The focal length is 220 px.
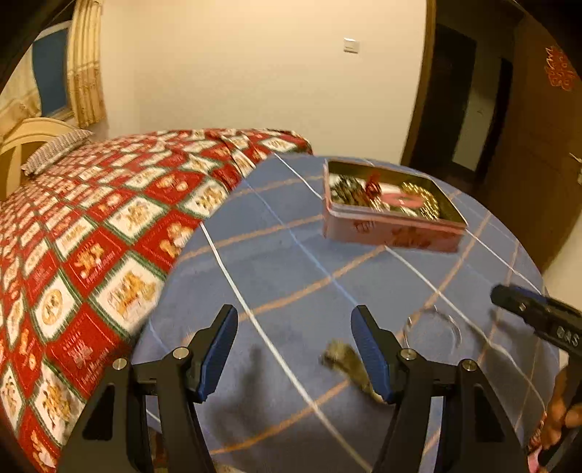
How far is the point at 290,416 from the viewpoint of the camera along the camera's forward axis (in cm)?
12.0

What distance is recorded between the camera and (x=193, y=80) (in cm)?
123.2

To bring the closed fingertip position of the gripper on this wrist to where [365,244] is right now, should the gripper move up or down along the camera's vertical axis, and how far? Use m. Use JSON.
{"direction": "up", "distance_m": 0.042}

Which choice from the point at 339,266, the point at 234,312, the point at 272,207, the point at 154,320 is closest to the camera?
the point at 234,312

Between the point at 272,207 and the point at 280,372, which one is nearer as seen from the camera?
the point at 280,372

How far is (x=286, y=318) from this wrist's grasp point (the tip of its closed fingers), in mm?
55

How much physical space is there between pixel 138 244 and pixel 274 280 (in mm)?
187

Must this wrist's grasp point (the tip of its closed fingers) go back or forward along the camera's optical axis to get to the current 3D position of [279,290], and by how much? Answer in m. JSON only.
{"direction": "forward", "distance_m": 0.072}

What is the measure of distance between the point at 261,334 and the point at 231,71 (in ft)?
5.603

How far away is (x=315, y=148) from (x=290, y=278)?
1441 mm

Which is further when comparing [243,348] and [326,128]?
[326,128]

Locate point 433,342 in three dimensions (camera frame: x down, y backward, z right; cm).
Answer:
(8.7, -16.9, 13.2)

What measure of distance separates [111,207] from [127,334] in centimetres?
23.7

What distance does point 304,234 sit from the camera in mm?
265

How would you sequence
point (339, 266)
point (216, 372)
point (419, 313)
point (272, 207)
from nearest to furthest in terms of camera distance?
point (216, 372)
point (419, 313)
point (339, 266)
point (272, 207)

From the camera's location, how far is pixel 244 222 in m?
0.266

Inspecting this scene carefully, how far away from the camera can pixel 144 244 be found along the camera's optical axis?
0.241 metres

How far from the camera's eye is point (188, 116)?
145.8 centimetres

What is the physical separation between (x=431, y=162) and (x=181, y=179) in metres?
3.234

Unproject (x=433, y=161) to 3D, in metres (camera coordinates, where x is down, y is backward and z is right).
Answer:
(-1.242, -2.500, 1.964)

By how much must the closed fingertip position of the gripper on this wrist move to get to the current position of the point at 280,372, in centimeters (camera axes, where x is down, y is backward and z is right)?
(5.3, -1.4, -0.9)

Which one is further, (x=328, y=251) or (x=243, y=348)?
(x=328, y=251)

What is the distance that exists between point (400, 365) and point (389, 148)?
1.541 meters

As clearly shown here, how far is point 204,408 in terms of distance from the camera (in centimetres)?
11.8

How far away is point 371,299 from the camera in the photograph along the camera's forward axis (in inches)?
8.08

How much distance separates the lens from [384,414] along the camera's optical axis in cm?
12.0

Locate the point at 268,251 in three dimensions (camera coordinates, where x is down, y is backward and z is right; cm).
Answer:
(0.1, -23.8, -2.6)
